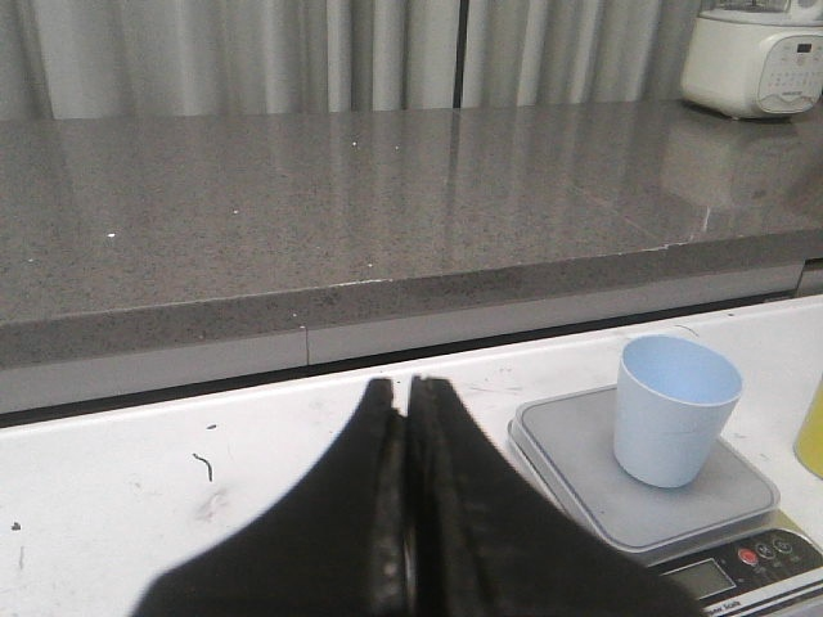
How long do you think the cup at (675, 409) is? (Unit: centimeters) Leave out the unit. 10.2
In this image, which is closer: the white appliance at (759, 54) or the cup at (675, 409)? cup
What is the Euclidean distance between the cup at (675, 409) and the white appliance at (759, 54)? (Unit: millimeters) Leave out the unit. 949
